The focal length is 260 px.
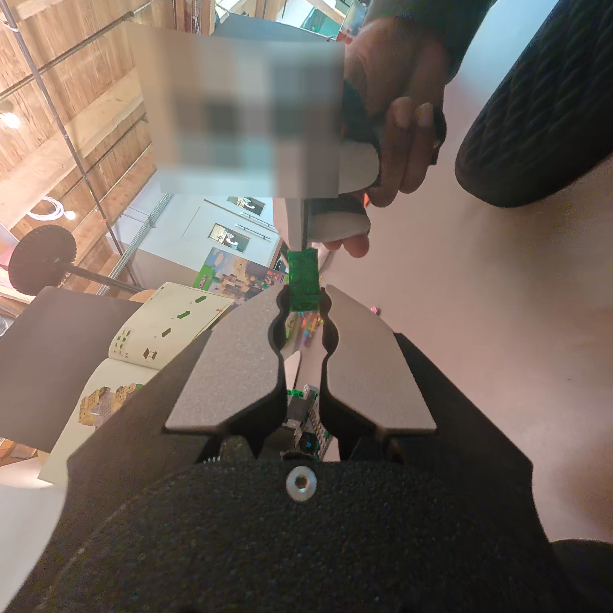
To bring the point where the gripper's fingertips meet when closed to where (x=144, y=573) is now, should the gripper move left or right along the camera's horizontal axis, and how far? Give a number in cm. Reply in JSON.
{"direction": "left", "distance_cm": 2.3}

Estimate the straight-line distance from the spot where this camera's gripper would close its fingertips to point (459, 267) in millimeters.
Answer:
135

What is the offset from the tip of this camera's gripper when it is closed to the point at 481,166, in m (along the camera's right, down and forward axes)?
(0.131, -0.094, 0.047)

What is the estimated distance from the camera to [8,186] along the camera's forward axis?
2.575 meters

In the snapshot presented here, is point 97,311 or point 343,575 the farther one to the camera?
point 97,311

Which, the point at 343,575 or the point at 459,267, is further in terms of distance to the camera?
the point at 459,267

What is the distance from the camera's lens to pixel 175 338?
0.464m

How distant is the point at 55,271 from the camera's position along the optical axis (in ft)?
4.883

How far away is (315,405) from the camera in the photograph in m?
0.336

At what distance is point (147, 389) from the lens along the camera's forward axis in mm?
71

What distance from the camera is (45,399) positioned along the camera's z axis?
0.460 m

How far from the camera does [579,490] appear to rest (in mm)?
98

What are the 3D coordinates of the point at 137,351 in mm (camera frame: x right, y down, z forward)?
(-310, 83, 472)

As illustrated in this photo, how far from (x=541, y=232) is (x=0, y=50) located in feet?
13.133

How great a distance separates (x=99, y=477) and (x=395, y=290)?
10.52 inches

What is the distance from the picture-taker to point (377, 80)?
15.6 centimetres

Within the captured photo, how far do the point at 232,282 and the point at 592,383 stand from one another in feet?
2.103

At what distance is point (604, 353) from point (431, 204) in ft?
0.688

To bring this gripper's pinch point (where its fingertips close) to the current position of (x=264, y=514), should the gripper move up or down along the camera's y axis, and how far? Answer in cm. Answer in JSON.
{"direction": "down", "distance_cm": 4.6}

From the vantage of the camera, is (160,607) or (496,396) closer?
(160,607)

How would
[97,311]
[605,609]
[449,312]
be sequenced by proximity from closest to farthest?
[605,609] → [449,312] → [97,311]

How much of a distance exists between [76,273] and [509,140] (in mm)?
1958

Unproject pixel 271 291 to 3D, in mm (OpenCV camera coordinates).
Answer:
(-16, -7, 118)

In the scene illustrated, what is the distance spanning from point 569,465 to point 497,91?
0.849 ft

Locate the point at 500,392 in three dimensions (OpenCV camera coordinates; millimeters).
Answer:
(104, 46, 138)

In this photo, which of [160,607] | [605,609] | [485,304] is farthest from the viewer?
[485,304]

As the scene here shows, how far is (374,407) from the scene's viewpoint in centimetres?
6.8
